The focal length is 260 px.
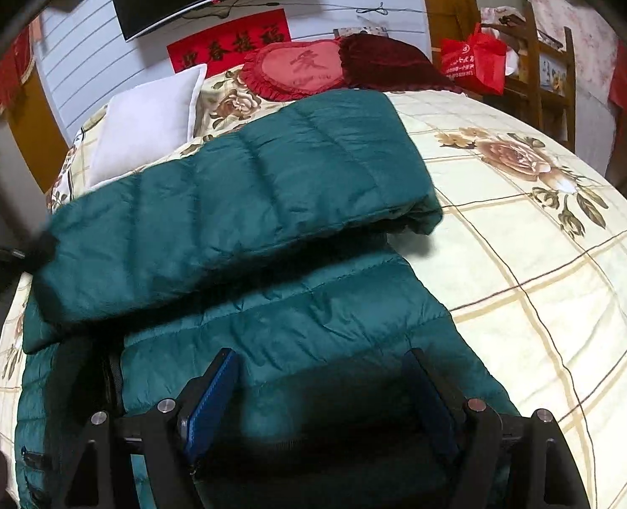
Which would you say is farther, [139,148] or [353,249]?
[139,148]

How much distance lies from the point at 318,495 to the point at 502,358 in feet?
0.40

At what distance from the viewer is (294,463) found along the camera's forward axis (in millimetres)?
80

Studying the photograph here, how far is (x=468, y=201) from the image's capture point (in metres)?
0.21

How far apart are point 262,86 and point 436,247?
959mm

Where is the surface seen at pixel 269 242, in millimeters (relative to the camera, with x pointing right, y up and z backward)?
(-21, 6, -123)

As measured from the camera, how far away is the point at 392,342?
4.44 inches

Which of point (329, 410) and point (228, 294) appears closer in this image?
point (329, 410)

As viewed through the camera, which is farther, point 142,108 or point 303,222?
point 142,108

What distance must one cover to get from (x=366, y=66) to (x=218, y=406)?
1100 mm

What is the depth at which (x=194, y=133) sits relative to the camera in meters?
0.68

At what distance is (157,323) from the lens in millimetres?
145

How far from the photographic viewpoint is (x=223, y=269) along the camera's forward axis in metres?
0.13

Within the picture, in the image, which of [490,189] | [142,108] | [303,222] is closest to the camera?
[303,222]

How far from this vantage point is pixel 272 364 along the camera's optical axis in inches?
4.59

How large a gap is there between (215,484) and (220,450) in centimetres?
1.8

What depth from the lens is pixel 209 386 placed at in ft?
0.26

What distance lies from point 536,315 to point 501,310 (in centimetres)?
2.9

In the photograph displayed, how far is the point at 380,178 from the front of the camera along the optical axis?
133mm

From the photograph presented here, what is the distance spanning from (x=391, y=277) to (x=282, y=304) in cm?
6.4

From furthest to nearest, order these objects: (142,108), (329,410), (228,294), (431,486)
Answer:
(142,108) → (228,294) → (329,410) → (431,486)

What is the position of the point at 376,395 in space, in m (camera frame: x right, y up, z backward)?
(0.027, -0.060, -0.097)

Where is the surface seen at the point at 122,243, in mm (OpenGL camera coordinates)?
(-111, 10, -121)
